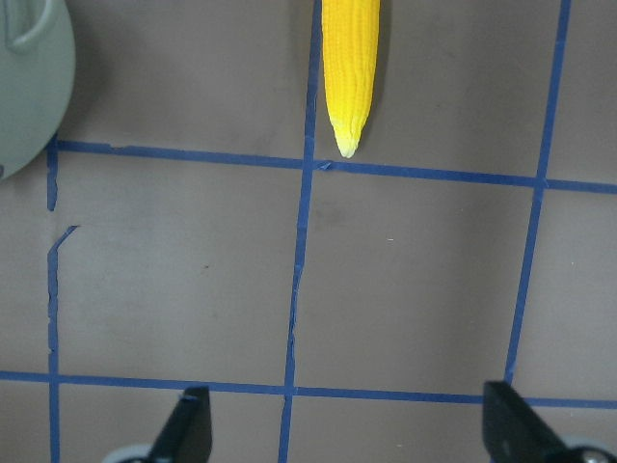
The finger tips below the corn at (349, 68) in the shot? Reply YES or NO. YES
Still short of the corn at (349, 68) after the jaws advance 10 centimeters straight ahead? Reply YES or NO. YES
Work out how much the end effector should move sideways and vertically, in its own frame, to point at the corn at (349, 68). Right 1.9 centimeters / up 17.5 centimeters
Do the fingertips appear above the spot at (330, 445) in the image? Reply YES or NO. YES
